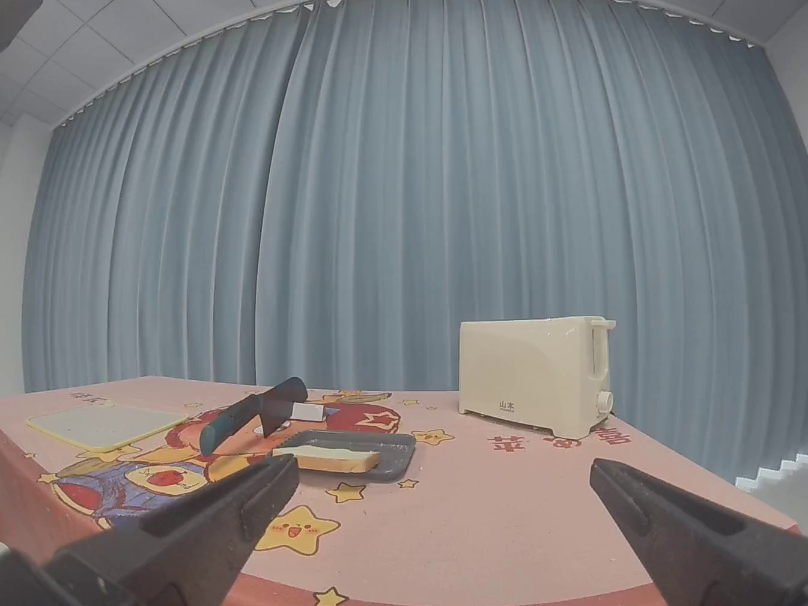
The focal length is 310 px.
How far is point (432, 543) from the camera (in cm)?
18.8
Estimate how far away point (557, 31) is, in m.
1.280
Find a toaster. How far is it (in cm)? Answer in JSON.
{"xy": [525, 371], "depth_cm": 42.5}
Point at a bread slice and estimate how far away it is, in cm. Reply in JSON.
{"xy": [312, 457], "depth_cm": 25.4}
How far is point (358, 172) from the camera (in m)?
1.233
